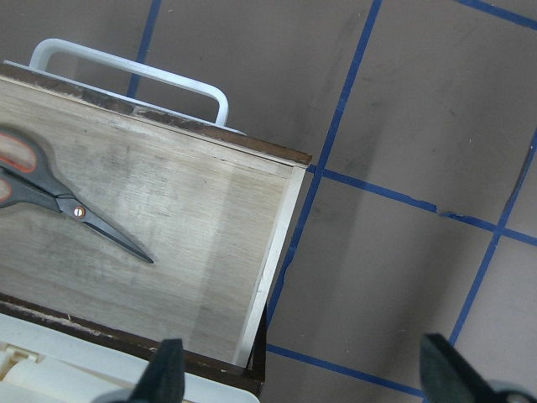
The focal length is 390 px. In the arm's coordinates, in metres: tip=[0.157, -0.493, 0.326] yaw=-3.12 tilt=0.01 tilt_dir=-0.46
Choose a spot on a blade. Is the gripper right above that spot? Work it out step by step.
Blade: at (88, 217)
Going straight down, the gripper lands at: (283, 225)
Error right in the image ≈ -0.184 m
Error up in the image ≈ 0.029 m
Image right, in the arm's axes = (cos(yaw), sin(yaw)) = (cos(-3.12), sin(-3.12)) = (-1.000, -0.022)
Image up, in the arm's axes = (-sin(yaw), cos(yaw)) = (0.022, -1.000)
Move = error right * image right + error up * image up = -0.184 * (-1.000, -0.022) + 0.029 * (0.022, -1.000) = (0.185, -0.025) m
New position = tip + move = (0.157, -0.493) + (0.185, -0.025) = (0.342, -0.518) m
Length of the move = sqrt(0.185^2 + (-0.025)^2) = 0.187 m
Lined up (within 0.02 m)? 0.187 >= 0.02, so no
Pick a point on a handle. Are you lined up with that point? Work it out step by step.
Handle: at (23, 159)
Going straight down, the gripper lands at: (283, 225)
Error right in the image ≈ -0.242 m
Error up in the image ≈ 0.084 m
Image right, in the arm's axes = (cos(yaw), sin(yaw)) = (cos(-3.12), sin(-3.12)) = (-1.000, -0.022)
Image up, in the arm's axes = (-sin(yaw), cos(yaw)) = (0.022, -1.000)
Move = error right * image right + error up * image up = -0.242 * (-1.000, -0.022) + 0.084 * (0.022, -1.000) = (0.244, -0.079) m
New position = tip + move = (0.157, -0.493) + (0.244, -0.079) = (0.401, -0.572) m
Length of the move = sqrt(0.244^2 + (-0.079)^2) = 0.256 m
Lined up (within 0.02 m)? 0.256 >= 0.02, so no
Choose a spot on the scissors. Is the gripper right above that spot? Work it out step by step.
Scissors: at (28, 180)
Going straight down, the gripper lands at: (283, 225)
Error right in the image ≈ -0.235 m
Error up in the image ≈ 0.064 m
Image right, in the arm's axes = (cos(yaw), sin(yaw)) = (cos(-3.12), sin(-3.12)) = (-1.000, -0.022)
Image up, in the arm's axes = (-sin(yaw), cos(yaw)) = (0.022, -1.000)
Move = error right * image right + error up * image up = -0.235 * (-1.000, -0.022) + 0.064 * (0.022, -1.000) = (0.236, -0.059) m
New position = tip + move = (0.157, -0.493) + (0.236, -0.059) = (0.393, -0.552) m
Length of the move = sqrt(0.236^2 + (-0.059)^2) = 0.243 m
Lined up (within 0.02 m)? 0.243 >= 0.02, so no
